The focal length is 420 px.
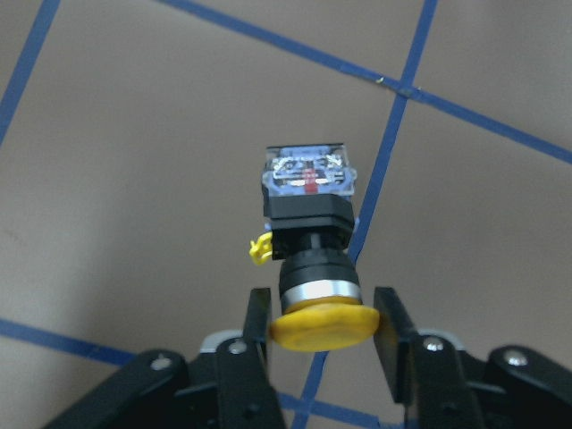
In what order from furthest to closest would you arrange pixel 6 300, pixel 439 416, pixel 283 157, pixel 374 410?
pixel 374 410
pixel 6 300
pixel 283 157
pixel 439 416

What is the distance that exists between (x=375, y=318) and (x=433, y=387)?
2.01 inches

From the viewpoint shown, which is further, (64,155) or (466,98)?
(466,98)

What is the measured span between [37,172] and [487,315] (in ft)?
1.048

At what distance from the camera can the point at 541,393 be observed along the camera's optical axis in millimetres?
92

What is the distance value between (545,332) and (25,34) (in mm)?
415

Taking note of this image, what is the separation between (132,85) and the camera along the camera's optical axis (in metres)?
0.268

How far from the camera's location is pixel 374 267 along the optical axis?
29.2 centimetres

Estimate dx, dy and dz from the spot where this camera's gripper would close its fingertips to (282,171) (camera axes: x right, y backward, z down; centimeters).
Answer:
(-1.6, -0.8, -5.5)

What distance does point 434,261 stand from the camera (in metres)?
0.301

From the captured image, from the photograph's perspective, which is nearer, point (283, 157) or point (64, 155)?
point (283, 157)

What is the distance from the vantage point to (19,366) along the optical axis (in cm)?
24.5

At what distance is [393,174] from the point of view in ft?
0.982

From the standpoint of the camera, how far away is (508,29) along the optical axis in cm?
32.6

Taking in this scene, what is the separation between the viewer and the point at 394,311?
135 millimetres

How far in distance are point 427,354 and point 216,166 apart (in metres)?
0.200

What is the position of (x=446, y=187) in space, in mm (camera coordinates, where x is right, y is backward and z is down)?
(112, -307, -19)

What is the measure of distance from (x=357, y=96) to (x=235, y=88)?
0.284 ft

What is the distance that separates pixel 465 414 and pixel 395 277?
220 mm

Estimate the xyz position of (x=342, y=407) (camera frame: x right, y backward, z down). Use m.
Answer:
(0.033, -0.282, 0.132)

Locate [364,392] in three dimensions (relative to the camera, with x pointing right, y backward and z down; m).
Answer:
(0.048, -0.286, 0.123)

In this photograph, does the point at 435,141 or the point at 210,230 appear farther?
the point at 435,141

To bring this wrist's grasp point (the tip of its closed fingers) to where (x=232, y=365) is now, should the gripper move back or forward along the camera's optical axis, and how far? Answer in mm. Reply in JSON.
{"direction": "back", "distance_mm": 56}

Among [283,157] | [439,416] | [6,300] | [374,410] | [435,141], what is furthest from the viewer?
[435,141]

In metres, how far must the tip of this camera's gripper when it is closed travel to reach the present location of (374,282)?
0.140

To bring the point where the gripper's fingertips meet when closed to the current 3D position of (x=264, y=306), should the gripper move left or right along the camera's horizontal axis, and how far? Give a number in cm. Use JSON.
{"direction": "left", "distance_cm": 2.1}

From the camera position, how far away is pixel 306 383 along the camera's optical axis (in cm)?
27.8
